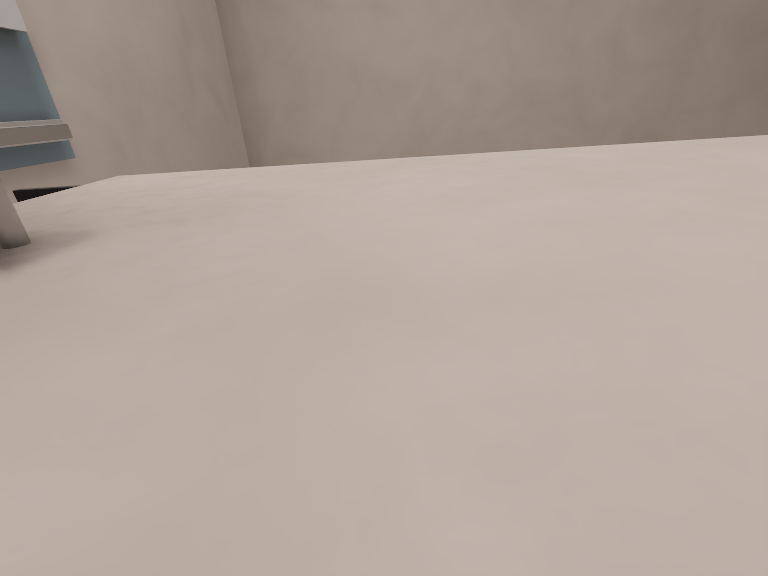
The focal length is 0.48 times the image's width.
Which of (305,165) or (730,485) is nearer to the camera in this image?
(730,485)

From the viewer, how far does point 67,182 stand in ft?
4.769

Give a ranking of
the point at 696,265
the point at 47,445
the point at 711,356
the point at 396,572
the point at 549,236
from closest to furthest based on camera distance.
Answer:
the point at 396,572
the point at 47,445
the point at 711,356
the point at 696,265
the point at 549,236

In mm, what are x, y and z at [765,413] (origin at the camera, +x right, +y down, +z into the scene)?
(135, 45, 137)

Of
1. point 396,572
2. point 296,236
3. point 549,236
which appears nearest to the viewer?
point 396,572

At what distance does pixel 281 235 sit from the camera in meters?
0.368

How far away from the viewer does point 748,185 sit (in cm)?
42.5

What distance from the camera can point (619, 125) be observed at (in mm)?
3201

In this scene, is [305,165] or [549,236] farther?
[305,165]

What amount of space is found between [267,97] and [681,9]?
3.224m

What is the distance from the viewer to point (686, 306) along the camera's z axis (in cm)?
20.5

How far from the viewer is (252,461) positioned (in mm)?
132

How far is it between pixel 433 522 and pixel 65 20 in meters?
2.141

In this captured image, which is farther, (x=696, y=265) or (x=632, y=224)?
(x=632, y=224)

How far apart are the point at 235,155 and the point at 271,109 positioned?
1.976 ft

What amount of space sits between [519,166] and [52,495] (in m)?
0.658

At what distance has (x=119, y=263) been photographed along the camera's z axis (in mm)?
326

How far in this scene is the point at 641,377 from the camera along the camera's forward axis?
0.157 m

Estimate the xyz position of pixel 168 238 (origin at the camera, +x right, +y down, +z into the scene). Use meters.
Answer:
(-0.215, -0.049, 0.384)

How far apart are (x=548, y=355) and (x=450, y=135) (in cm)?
341.2

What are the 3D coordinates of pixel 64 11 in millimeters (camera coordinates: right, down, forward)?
(-1222, -1058, 1473)

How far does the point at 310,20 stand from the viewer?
2956 mm

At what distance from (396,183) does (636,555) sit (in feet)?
1.705
